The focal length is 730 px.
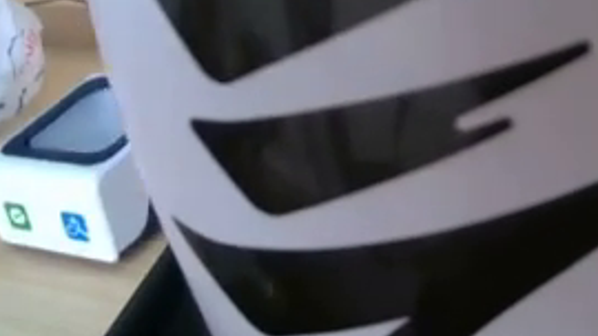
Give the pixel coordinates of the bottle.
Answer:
(526, 160)

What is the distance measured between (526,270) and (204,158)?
28 millimetres

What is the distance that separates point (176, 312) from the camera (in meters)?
0.094

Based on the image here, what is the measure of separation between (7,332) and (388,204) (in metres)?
0.375

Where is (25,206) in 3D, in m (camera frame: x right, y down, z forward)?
(-0.154, 0.023, 0.446)

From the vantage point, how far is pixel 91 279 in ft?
1.369

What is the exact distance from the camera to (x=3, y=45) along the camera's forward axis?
64.2cm

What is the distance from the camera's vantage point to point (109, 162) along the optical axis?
423 millimetres

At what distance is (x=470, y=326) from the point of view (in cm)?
5.9

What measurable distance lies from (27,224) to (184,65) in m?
0.422

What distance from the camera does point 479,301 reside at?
0.058 metres

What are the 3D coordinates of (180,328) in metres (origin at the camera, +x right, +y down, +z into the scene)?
(-0.014, 0.020, 0.091)

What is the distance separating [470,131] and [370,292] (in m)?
0.017

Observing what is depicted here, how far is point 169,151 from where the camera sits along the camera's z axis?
0.065 meters

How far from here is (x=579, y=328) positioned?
0.190 feet
